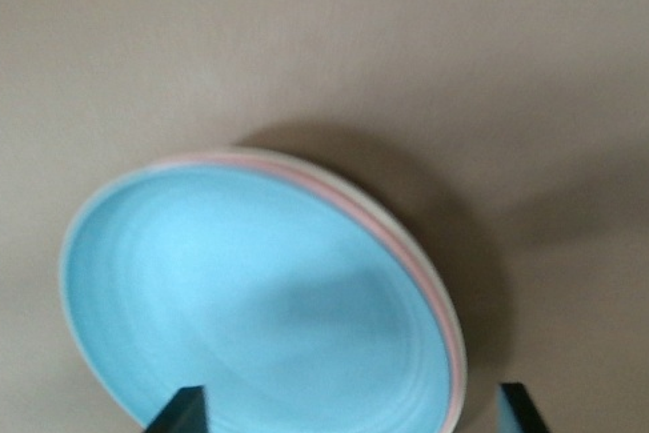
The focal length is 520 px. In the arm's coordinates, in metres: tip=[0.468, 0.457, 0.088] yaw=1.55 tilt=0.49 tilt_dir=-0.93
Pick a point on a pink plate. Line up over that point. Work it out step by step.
Pink plate: at (428, 283)
Going straight down, the gripper lands at: (417, 292)
Gap right in the image ≈ 0.007 m
Gap up in the image ≈ 0.010 m
Image right, in the arm's axes = (cos(yaw), sin(yaw)) = (cos(1.55), sin(1.55)) = (0.021, 1.000)
Image up, in the arm's axes = (-sin(yaw), cos(yaw)) = (-1.000, 0.021)
Move = gap right × image right + gap up × image up = 0.007 × (0.021, 1.000) + 0.010 × (-1.000, 0.021) = (-0.010, 0.007) m
New position = tip + move = (0.468, 0.457) + (-0.010, 0.007) = (0.458, 0.464) m
Distance to move = √((-0.010)² + 0.007²) = 0.012 m
Already lined up (within 0.02 m)? 0.012 < 0.02, so yes
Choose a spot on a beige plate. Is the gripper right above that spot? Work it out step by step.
Beige plate: at (444, 317)
Going straight down, the gripper lands at: (417, 292)
Gap right in the image ≈ 0.014 m
Gap up in the image ≈ -0.004 m
Image right, in the arm's axes = (cos(yaw), sin(yaw)) = (cos(1.55), sin(1.55)) = (0.021, 1.000)
Image up, in the arm's axes = (-sin(yaw), cos(yaw)) = (-1.000, 0.021)
Move = gap right × image right + gap up × image up = 0.014 × (0.021, 1.000) + (-0.004) × (-1.000, 0.021) = (0.004, 0.014) m
New position = tip + move = (0.468, 0.457) + (0.004, 0.014) = (0.472, 0.471) m
Distance to move = √(0.004² + 0.014²) = 0.015 m
Lined up (within 0.02 m)? 0.015 < 0.02, so yes
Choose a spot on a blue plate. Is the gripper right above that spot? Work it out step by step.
Blue plate: at (259, 323)
Going straight down, the gripper lands at: (417, 292)
Gap right in the image ≈ -0.085 m
Gap up in the image ≈ -0.039 m
Image right, in the arm's axes = (cos(yaw), sin(yaw)) = (cos(1.55), sin(1.55)) = (0.021, 1.000)
Image up, in the arm's axes = (-sin(yaw), cos(yaw)) = (-1.000, 0.021)
Move = gap right × image right + gap up × image up = -0.085 × (0.021, 1.000) + (-0.039) × (-1.000, 0.021) = (0.037, -0.086) m
New position = tip + move = (0.468, 0.457) + (0.037, -0.086) = (0.505, 0.371) m
Distance to move = √(0.037² + (-0.086)²) = 0.094 m
Lined up (within 0.02 m)? 0.094 ≥ 0.02, so no
